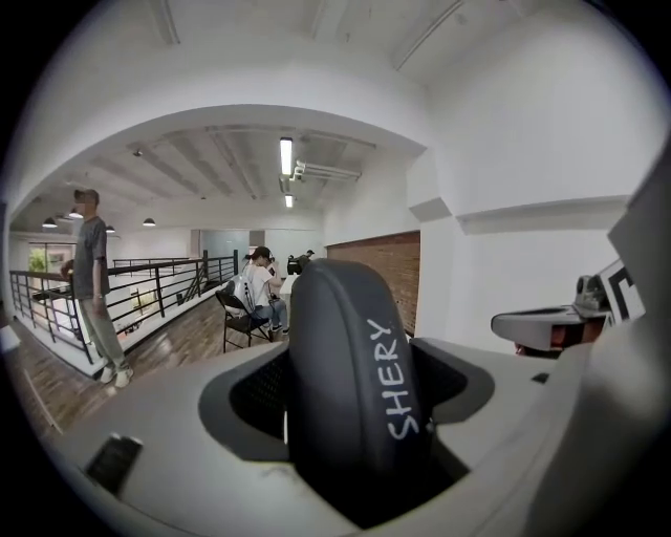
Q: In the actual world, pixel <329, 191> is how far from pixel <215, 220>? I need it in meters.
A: Around 3.45 m.
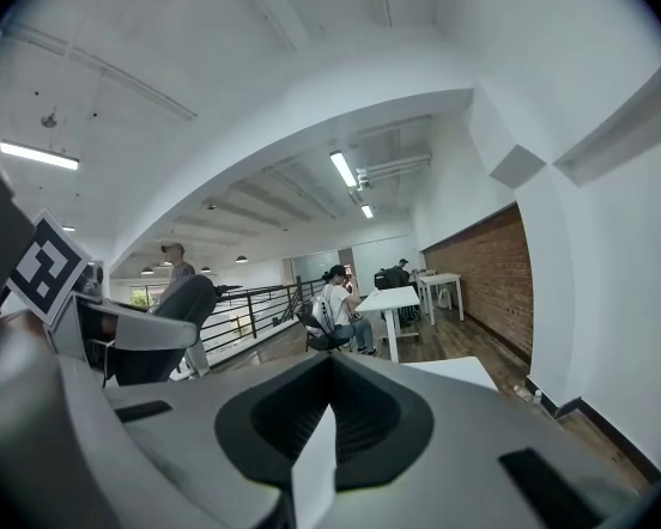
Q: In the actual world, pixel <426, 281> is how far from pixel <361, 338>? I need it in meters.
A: Around 1.29 m.
